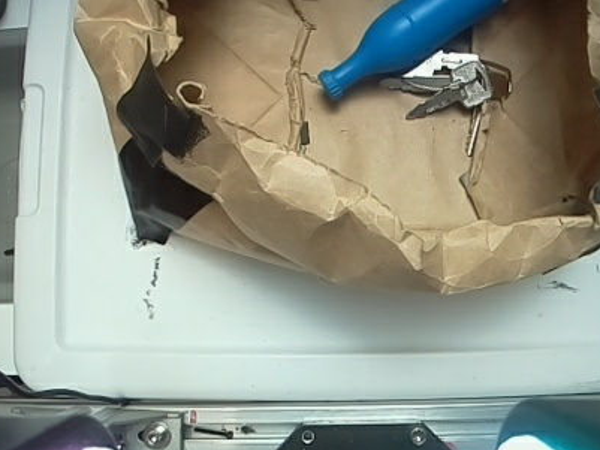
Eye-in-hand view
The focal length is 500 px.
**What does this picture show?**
It shows a view down into an open brown paper bag holding a blue bottle-shaped object and a set of keys.

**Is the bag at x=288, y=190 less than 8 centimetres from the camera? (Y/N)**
N.

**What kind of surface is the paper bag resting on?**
A white plastic surface

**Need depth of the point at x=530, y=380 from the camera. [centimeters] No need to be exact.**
28 centimetres.

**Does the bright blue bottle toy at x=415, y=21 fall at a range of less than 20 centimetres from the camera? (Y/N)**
N.

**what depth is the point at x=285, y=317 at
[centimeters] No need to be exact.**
28 centimetres.

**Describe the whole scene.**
An open, crumpled brown paper bag sits on a white plastic surface, with a blue bottle-shaped object and a bunch of keys inside it. Black tape is stuck to the left side of the bag. Along the bottom of the view there is a metal rail with screws and dark, rounded parts at the two corners.

